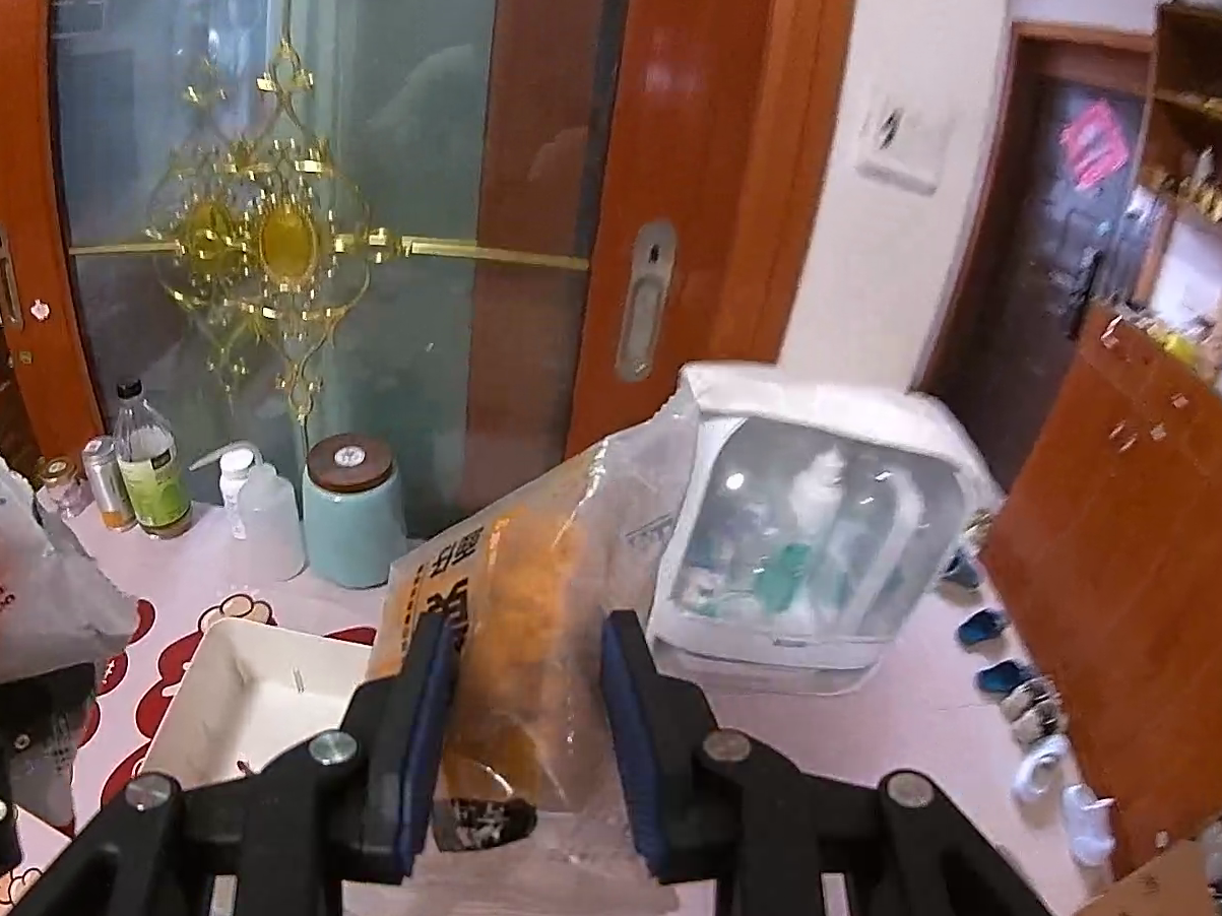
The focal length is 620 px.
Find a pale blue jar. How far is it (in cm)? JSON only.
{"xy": [352, 514], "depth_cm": 57.6}
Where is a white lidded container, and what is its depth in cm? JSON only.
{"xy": [810, 539], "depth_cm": 48.2}
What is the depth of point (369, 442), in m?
0.616
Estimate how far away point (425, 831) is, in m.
0.075
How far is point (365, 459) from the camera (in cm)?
59.2
